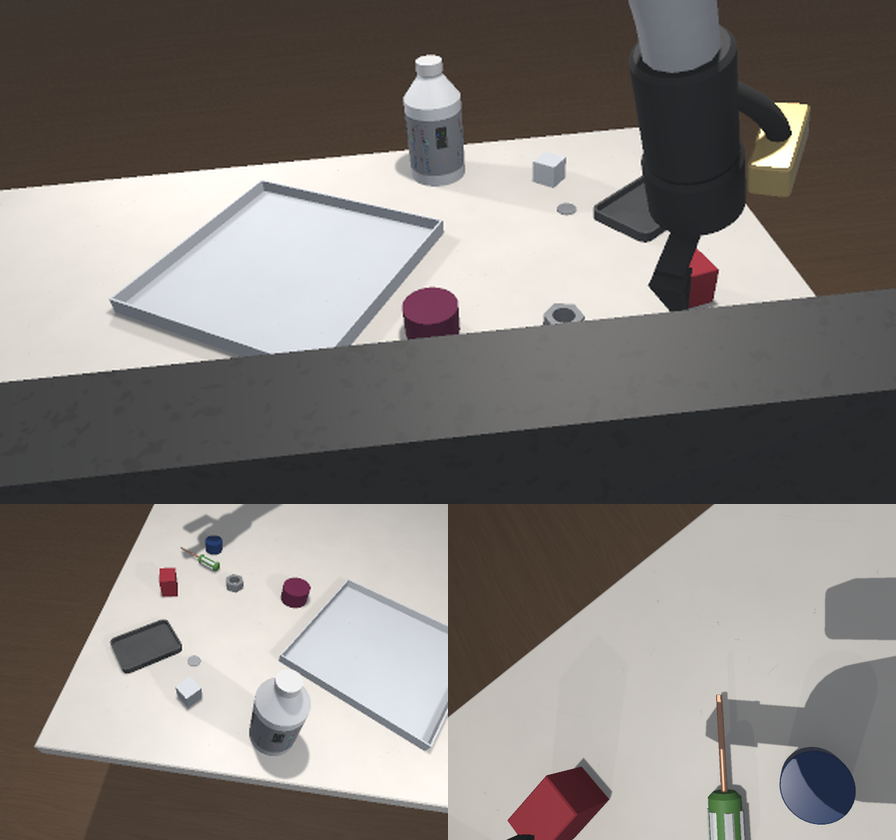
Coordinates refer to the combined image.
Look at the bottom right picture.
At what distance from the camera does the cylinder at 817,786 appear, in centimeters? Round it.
approx. 19 cm
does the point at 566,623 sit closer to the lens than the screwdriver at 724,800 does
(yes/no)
no
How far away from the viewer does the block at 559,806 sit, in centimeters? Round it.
approx. 21 cm
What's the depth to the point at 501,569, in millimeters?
approx. 1128 mm
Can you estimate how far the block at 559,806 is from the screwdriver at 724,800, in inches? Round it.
approx. 4 in
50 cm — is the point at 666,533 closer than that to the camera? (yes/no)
no
